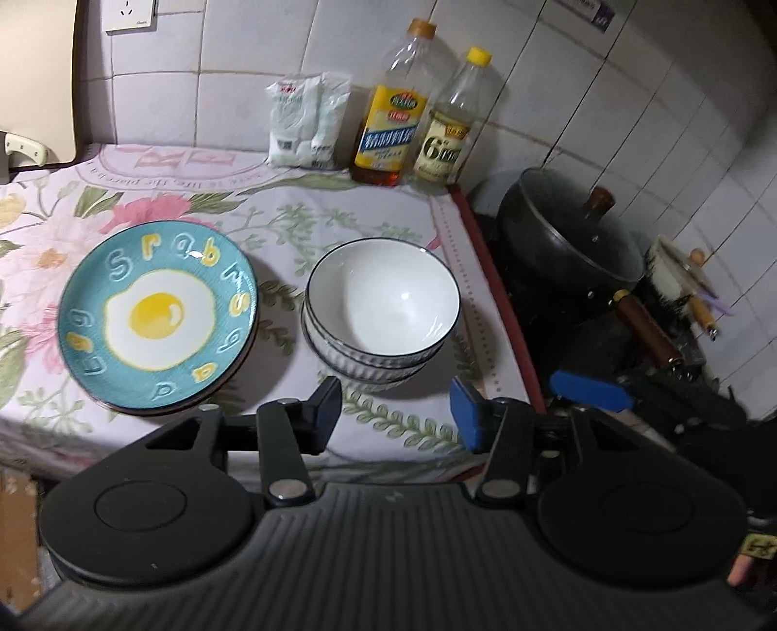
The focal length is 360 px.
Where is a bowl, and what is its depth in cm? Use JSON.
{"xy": [381, 301], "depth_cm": 32.6}
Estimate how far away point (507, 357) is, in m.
0.415
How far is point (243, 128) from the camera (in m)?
0.486
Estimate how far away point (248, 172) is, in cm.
48.0
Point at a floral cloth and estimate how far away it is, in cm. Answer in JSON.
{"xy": [287, 218], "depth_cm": 44.2}
